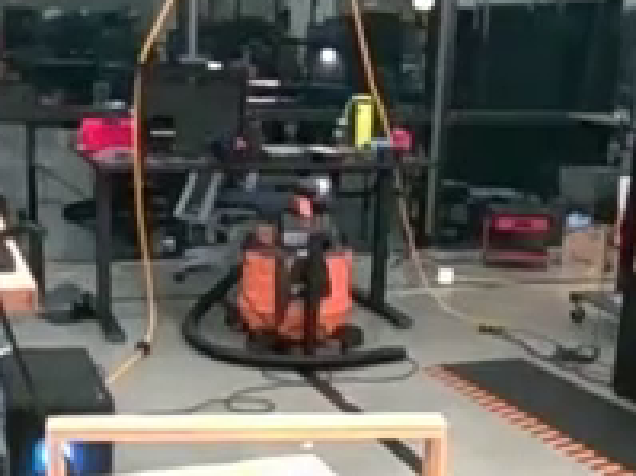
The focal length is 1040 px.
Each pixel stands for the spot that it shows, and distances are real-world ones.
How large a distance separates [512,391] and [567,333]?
808mm

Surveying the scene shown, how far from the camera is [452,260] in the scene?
5.37 metres

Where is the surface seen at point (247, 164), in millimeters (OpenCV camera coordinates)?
(-250, -248, 3682)

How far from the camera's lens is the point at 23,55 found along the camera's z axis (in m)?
4.18

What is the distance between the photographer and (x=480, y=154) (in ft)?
17.24

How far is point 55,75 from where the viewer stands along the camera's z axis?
13.895ft

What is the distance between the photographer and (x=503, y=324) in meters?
4.58

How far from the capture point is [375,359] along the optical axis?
12.786 feet

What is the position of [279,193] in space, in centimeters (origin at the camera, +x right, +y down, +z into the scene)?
(-14.4, -15.3, 380.8)

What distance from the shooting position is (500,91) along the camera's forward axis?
5.20 metres

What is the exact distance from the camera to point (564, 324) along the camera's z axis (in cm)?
461.1

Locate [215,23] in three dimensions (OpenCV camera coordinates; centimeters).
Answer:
(-44.7, -90.7, 459.0)

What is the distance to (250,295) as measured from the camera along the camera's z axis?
12.456ft
